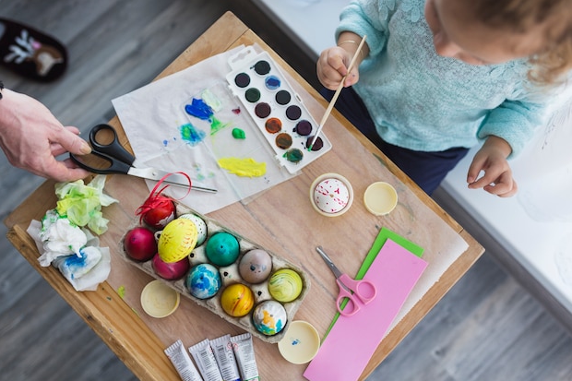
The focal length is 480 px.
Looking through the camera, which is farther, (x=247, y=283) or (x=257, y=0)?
(x=257, y=0)

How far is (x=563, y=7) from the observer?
48 cm

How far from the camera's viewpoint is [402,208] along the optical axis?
0.79 meters

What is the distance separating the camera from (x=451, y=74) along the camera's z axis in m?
0.75

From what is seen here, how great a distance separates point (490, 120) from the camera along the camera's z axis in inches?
32.8

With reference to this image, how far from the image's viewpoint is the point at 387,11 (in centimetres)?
78

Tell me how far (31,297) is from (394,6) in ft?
3.72

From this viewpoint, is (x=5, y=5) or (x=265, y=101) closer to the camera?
(x=265, y=101)

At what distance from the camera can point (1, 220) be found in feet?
4.30

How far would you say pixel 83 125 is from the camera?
136 centimetres

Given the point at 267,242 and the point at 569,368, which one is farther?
the point at 569,368

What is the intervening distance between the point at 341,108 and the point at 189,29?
25.6 inches

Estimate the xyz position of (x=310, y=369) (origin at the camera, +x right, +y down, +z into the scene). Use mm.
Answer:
(38, 279, 751)

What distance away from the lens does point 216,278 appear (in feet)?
2.35

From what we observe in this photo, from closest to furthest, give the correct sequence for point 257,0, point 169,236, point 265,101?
point 169,236, point 265,101, point 257,0

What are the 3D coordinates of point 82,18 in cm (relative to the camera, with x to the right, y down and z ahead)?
(-60, -50, 141)

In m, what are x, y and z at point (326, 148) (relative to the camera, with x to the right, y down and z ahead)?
(0.07, -0.07, 0.81)

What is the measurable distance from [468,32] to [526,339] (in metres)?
1.04

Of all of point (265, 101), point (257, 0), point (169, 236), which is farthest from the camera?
point (257, 0)

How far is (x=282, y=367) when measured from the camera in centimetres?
76

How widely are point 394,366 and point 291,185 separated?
72cm

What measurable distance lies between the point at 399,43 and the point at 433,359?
877 millimetres

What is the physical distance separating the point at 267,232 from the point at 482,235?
0.60 metres
